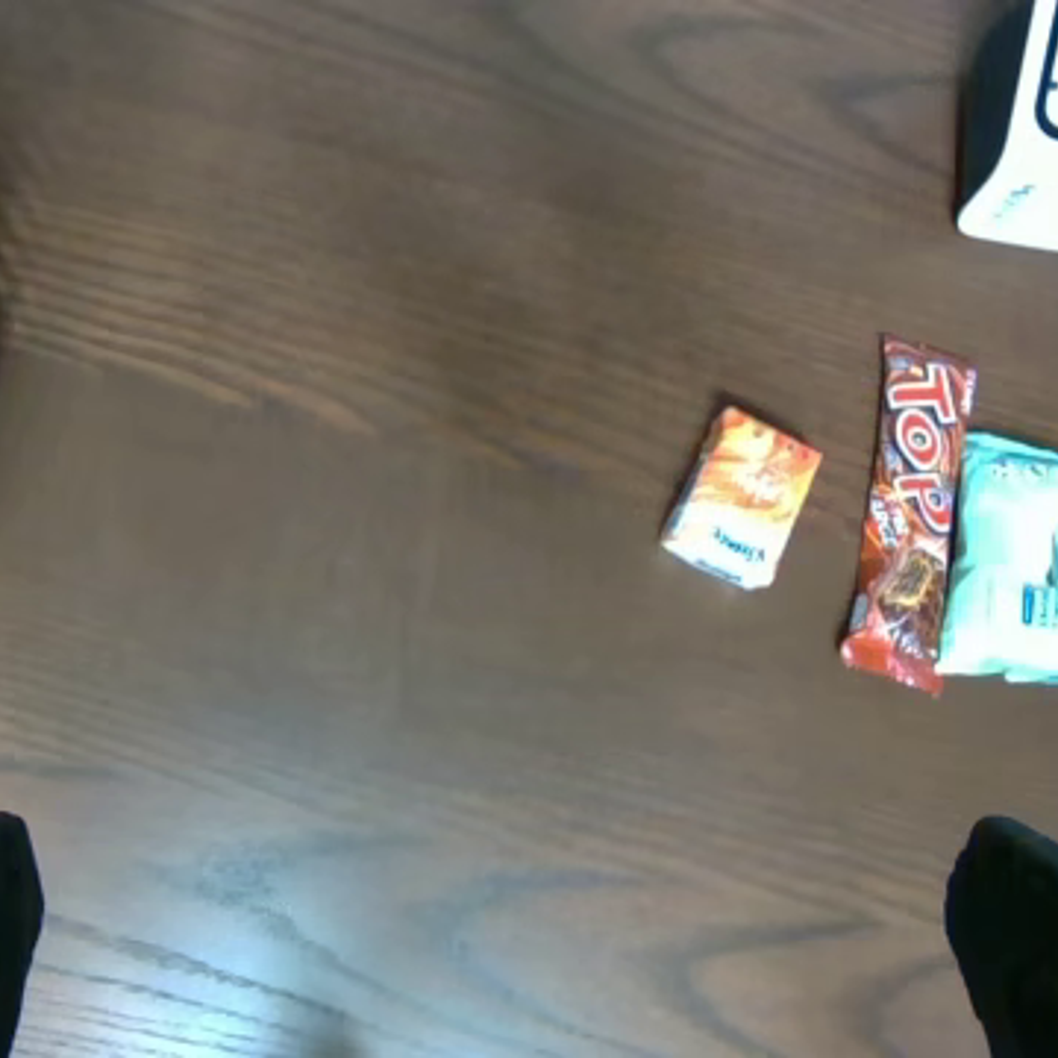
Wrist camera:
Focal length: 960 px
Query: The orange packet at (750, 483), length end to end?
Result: 3 in.
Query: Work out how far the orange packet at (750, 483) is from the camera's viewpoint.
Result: 18 in.
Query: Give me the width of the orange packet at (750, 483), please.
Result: 2 in.
